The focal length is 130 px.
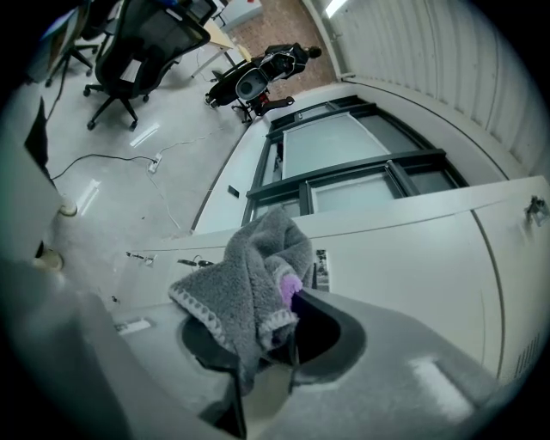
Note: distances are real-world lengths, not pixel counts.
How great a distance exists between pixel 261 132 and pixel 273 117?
0.900m

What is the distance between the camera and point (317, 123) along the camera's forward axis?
1.925 metres

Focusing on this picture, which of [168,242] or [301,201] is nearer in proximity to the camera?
[168,242]

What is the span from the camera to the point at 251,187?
5.197 feet

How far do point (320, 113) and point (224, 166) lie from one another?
1.962m

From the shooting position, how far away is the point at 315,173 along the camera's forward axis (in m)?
1.134

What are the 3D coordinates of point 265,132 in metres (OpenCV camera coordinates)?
(-0.202, -1.795, 2.398)

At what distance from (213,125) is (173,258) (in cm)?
208.8

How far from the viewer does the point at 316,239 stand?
0.406ft

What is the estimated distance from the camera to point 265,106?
7.145 feet

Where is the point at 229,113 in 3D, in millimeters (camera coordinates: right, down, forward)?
(-847, -1909, 1893)

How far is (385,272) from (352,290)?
30mm

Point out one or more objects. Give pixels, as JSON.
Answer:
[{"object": "locker door", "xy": [405, 259]}, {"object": "cloth", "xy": [245, 288]}]

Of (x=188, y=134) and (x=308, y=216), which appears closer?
(x=308, y=216)

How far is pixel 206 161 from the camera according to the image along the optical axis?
1385 mm

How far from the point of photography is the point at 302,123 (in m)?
2.074

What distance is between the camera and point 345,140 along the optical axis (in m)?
1.375

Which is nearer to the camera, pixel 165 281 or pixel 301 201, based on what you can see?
pixel 165 281
